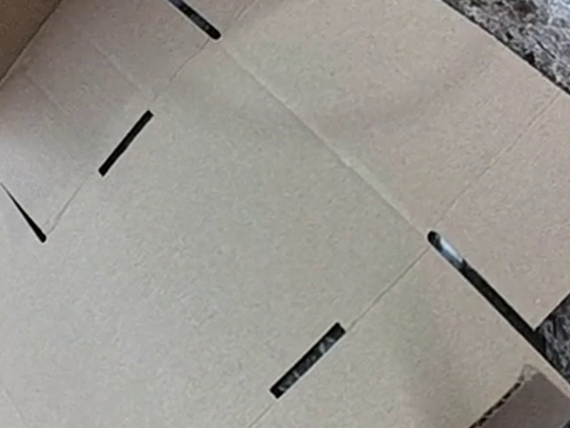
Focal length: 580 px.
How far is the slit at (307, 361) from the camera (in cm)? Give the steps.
Actual span ≈ 3.0 cm
Edges: (274, 395), (342, 327)
Apparent span = sqrt((342 - 274)^2 + (395 - 327)^2) = 96 px
Distance from the camera = focal length * actual span / apparent span = 580 * 3.0 / 96 = 18.1 cm
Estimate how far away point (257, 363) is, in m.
0.176
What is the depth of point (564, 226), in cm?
15.1
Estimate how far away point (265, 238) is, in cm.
18.0
